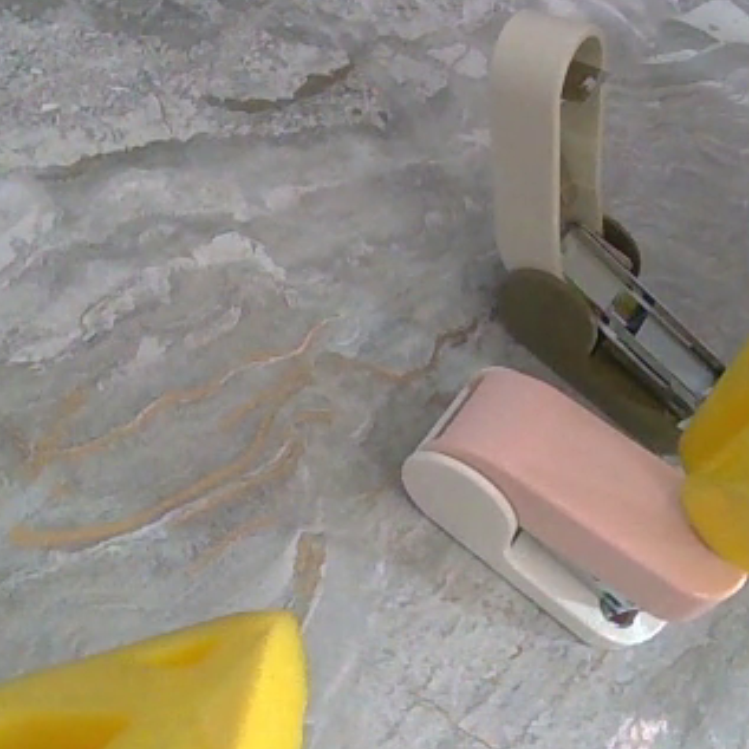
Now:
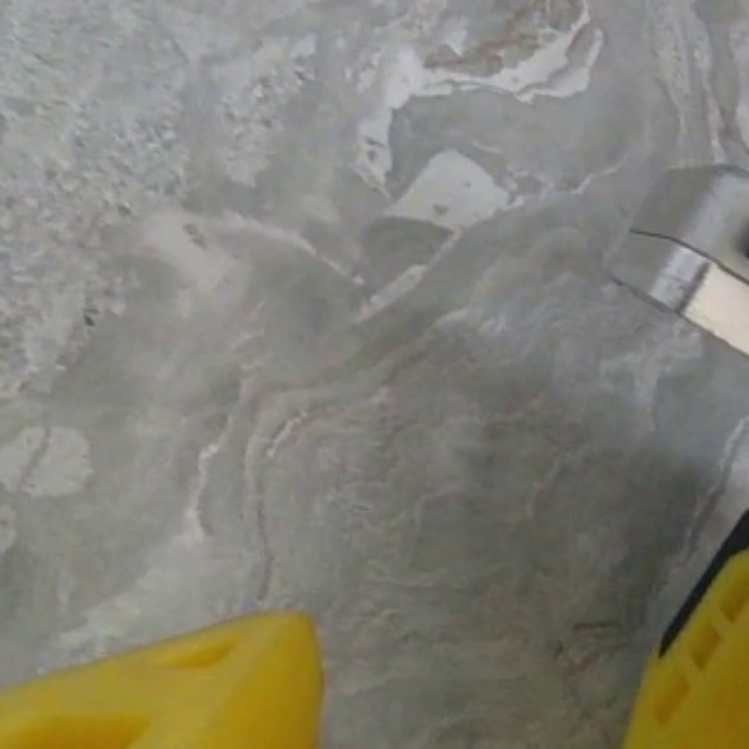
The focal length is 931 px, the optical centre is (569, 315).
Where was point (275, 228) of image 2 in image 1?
[604, 2]
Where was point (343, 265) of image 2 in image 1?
[643, 34]
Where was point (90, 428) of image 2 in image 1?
[489, 55]
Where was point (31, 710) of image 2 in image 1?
on the gripper
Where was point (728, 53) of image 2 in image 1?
out of view
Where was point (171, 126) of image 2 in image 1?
out of view
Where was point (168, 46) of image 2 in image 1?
out of view
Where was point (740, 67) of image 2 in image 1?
out of view
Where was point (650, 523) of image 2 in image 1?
out of view
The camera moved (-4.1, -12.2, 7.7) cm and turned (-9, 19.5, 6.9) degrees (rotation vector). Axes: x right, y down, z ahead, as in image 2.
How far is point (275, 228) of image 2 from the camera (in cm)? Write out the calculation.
In image 1: (604, 2)
Lens distortion: small
Corrected for the turn = (604, 2) rotated by (9, -19.5, -6.9) degrees = (215, -178)
Parallax in y = -178 - 228 = -406 px
Pixels from centre = -178 - 315 = -493 px
Depth = (focal length * move down - pixels from centre * move ahead) / parallax = (931 * (-12.2) - (-493) * 7.7) / (-406) = (-11358.2 - (-3796.1)) / (-406) = -7562.1 / (-406) = 18.6 cm
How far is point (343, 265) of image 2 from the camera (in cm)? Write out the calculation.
In image 1: (643, 34)
Lens distortion: small
Corrected for the turn = (643, 34) rotated by (9, -19.5, -6.9) degrees = (266, -138)
Parallax in y = -138 - 265 = -403 px
Pixels from centre = -138 - 315 = -453 px
Depth = (focal length * move down - pixels from centre * move ahead) / parallax = (931 * (-12.2) - (-453) * 7.7) / (-403) = (-11358.2 - (-3488.1)) / (-403) = -7870.1 / (-403) = 19.5 cm
